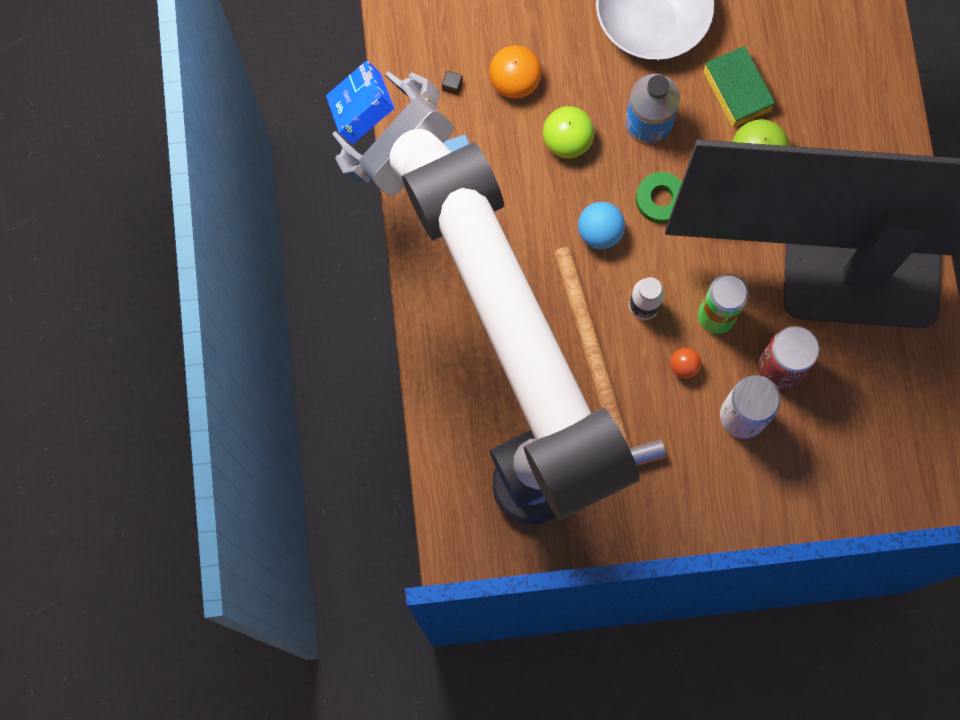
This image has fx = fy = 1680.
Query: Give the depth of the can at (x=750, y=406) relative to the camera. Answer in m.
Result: The depth is 2.24 meters.
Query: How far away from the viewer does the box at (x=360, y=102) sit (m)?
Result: I'd estimate 2.12 meters.
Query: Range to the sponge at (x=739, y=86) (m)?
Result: Around 2.43 meters.
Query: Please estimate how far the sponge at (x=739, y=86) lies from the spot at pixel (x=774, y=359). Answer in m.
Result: Just about 0.43 meters.
